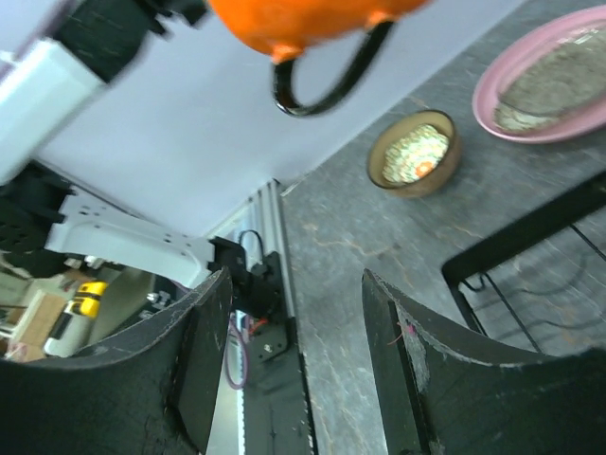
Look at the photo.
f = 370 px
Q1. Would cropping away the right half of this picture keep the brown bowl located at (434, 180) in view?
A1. No

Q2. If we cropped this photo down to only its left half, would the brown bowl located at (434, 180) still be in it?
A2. No

